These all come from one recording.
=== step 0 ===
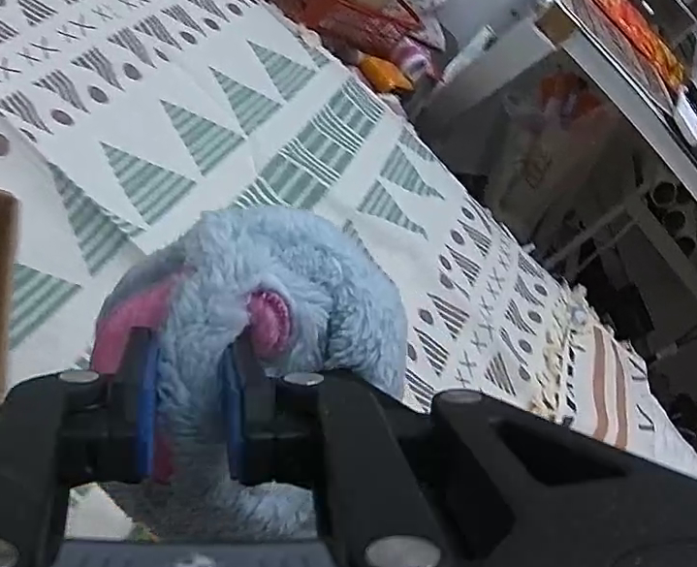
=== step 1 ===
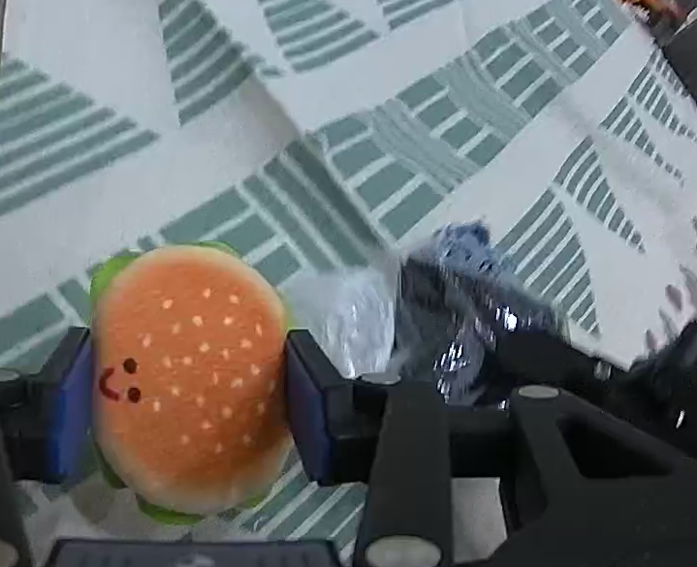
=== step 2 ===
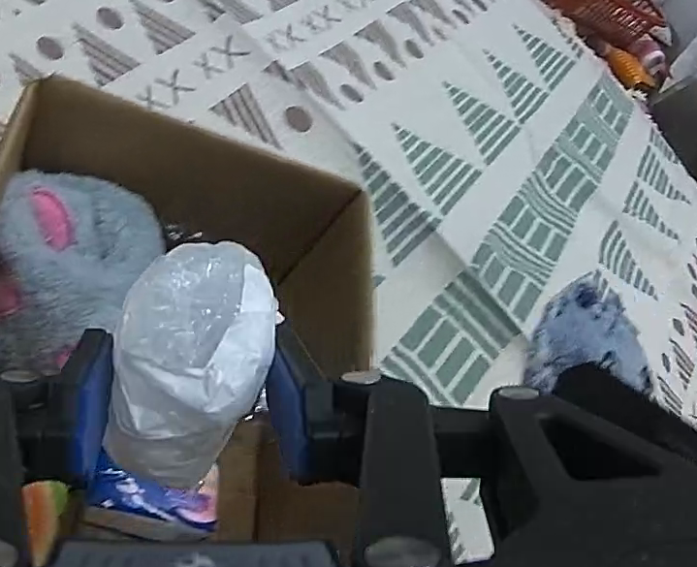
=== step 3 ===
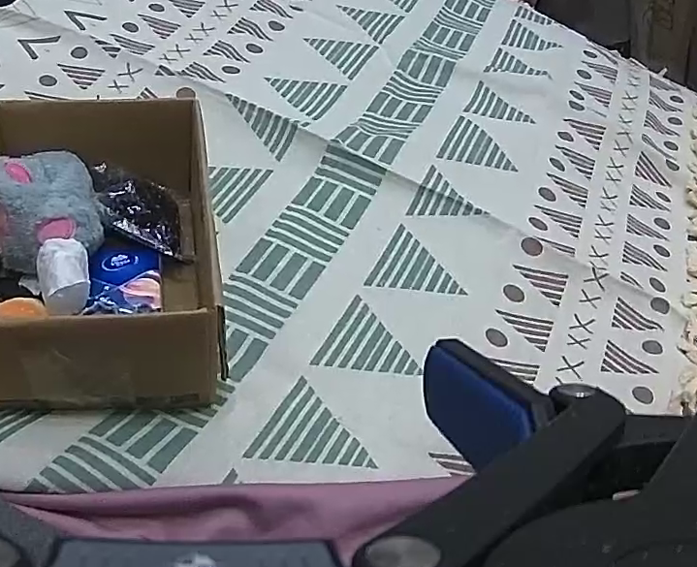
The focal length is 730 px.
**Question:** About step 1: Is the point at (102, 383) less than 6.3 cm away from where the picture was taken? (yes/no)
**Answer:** No.

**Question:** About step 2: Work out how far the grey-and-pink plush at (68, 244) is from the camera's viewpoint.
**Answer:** I'd estimate 24.8 cm.

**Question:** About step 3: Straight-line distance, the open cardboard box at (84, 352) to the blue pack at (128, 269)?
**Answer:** approx 10.4 cm

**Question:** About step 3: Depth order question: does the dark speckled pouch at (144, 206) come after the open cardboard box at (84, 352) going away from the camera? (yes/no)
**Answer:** Yes.

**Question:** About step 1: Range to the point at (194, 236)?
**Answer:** That's 23.8 cm.

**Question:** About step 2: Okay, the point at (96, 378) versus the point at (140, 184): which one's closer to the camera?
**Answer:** Pretty sure it's the point at (96, 378).

